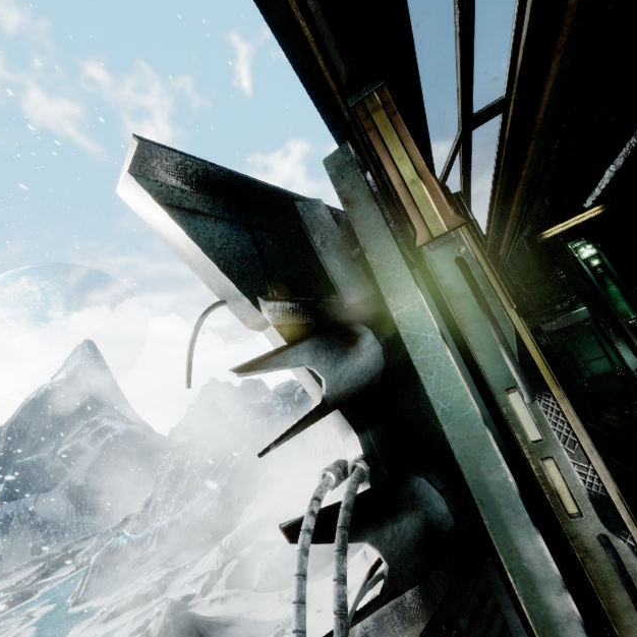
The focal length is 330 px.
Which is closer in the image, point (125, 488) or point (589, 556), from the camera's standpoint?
point (589, 556)

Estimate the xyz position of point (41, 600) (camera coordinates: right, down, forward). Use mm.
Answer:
(-12046, 12257, 14048)

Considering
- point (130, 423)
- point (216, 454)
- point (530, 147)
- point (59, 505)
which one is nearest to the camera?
point (530, 147)

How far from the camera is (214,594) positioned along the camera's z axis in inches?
193

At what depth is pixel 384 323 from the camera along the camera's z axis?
1757 millimetres

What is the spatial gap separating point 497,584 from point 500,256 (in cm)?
738

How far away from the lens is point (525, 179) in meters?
4.44

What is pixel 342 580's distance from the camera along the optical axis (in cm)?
95

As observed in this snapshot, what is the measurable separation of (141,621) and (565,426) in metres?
10.1

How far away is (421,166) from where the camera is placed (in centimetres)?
115

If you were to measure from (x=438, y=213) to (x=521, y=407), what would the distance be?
700 mm

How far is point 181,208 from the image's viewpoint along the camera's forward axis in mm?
1350

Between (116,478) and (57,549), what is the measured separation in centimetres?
1169

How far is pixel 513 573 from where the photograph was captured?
3.45ft

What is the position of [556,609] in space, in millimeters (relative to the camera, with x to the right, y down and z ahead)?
(719, 878, 993)

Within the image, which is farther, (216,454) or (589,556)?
(216,454)

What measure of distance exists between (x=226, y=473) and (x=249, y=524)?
4.60 meters

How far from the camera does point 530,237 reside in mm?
8408

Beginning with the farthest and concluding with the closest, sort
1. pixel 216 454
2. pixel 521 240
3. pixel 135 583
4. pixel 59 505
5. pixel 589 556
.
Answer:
pixel 59 505, pixel 216 454, pixel 135 583, pixel 521 240, pixel 589 556

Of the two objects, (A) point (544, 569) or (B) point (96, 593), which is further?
(B) point (96, 593)

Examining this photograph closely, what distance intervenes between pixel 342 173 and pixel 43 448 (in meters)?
64.8

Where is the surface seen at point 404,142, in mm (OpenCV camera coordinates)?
(307, -628, 1165)

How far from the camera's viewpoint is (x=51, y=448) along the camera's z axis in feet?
155
